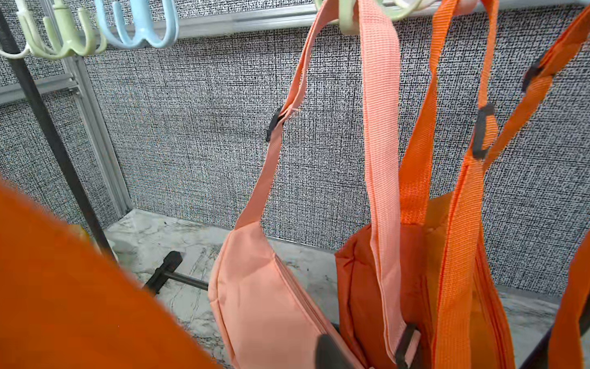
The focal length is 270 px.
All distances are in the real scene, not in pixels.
distance from point (254, 63) to point (273, 268) ... 40.2cm.
distance camera to point (209, 254) ... 67.6cm.
point (254, 63) z-depth ... 56.0cm.
closest between point (534, 280) and point (273, 268) ... Point (273, 268).
point (290, 79) rearward offset from point (254, 282) ... 23.6cm.
depth reading for point (417, 132) ... 24.1cm.
